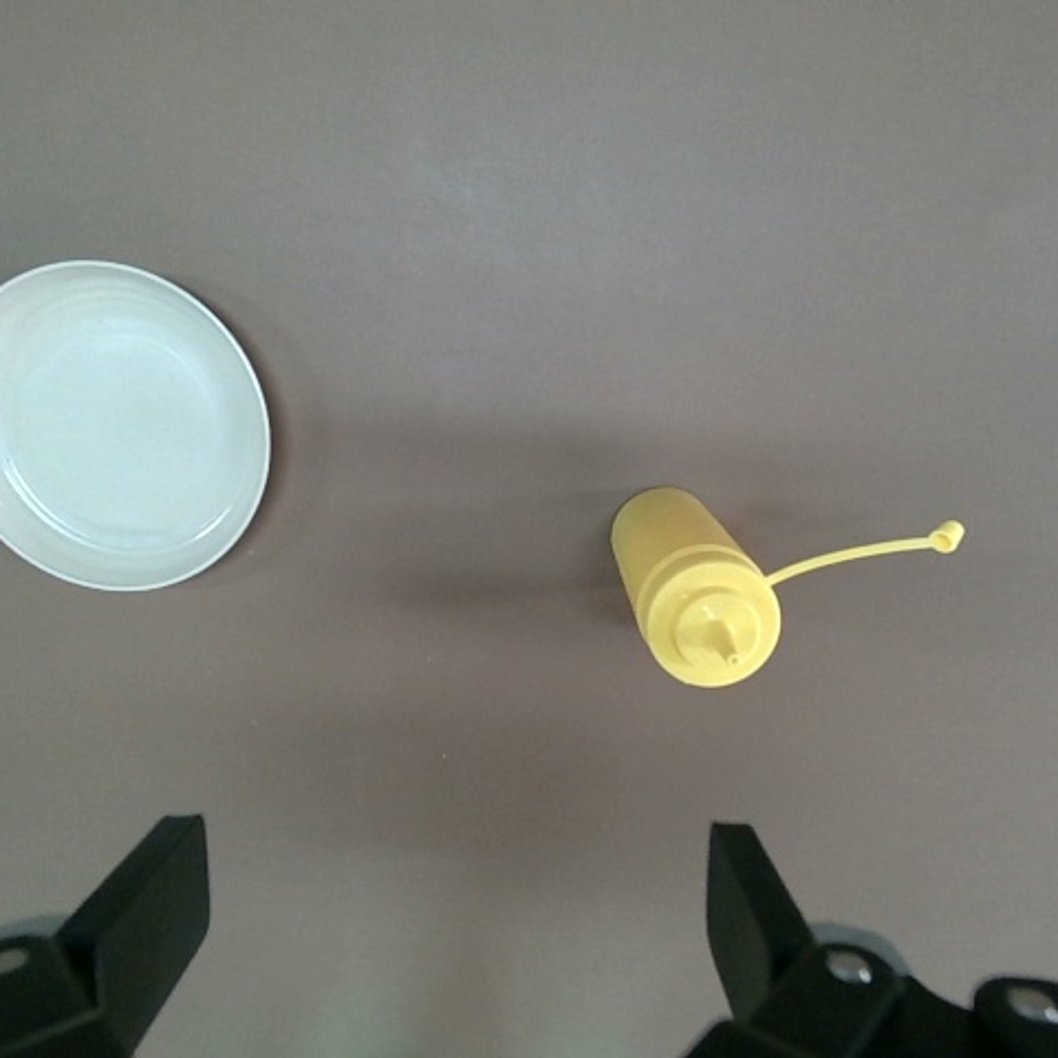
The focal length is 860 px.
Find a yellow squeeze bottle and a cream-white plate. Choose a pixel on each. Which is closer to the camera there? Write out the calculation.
Yellow squeeze bottle: at (704, 600), depth ≈ 38.0 cm
Cream-white plate: at (106, 430), depth ≈ 52.8 cm
Depths: 38.0 < 52.8
Closer to the camera: yellow squeeze bottle
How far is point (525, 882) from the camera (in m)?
0.615
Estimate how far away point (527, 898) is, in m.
0.618
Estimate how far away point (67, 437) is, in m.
0.528
